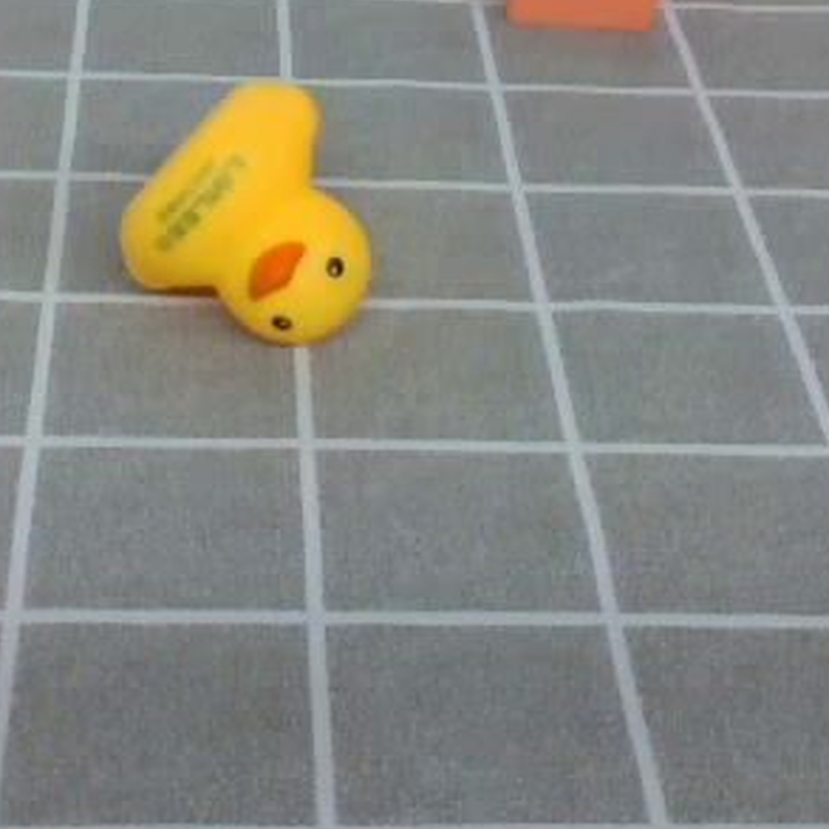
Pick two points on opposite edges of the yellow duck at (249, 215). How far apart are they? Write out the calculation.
Real size ~ 4.5 cm
Edge pixels: (179, 145), (349, 315)
Apparent size = sqrt((349 - 179)**2 + (315 - 145)**2) = 240 px
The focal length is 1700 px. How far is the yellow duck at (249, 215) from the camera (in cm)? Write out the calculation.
Distance from the camera = focal length * real size / apparent size = 1700 * 4.5 / 240 = 31.9 cm
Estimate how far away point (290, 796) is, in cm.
25.5
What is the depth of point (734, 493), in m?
0.309
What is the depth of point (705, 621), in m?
0.286
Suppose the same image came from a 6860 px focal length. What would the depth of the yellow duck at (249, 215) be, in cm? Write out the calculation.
Distance from the camera = focal length * real size / apparent size = 6860 * 4.5 / 240 = 128.6 cm
